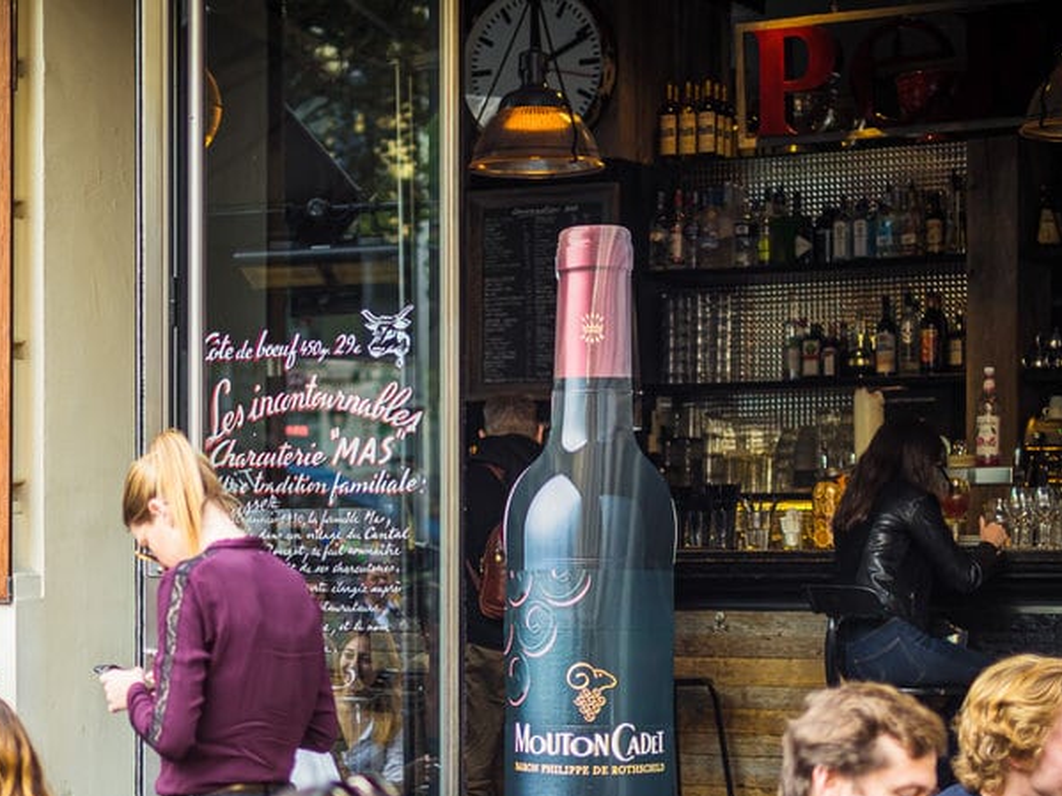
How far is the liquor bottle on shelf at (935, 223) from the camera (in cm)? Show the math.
Edges: (935, 191), (935, 254)
True span ≈ 28.3 cm
Apparent span = 254 − 191 = 63 px
Focal length ≈ 2070 px
Distance = focal length × true span ÷ apparent span = 2070 × 28.3 ÷ 63 = 929.9 cm
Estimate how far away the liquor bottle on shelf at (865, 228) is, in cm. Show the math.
Edges: (863, 198), (863, 258)
True span ≈ 27.5 cm
Apparent span = 258 − 198 = 60 px
Distance = focal length × true span ÷ apparent span = 2070 × 27.5 ÷ 60 = 948.8 cm
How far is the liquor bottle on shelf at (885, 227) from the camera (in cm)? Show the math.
Edges: (888, 187), (888, 257)
True span ≈ 32.1 cm
Apparent span = 257 − 187 = 70 px
Distance = focal length × true span ÷ apparent span = 2070 × 32.1 ÷ 70 = 949.2 cm
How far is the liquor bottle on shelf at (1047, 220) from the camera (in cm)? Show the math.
Edges: (1049, 187), (1049, 246)
True span ≈ 26.1 cm
Apparent span = 246 − 187 = 59 px
Distance = focal length × true span ÷ apparent span = 2070 × 26.1 ÷ 59 = 915.7 cm
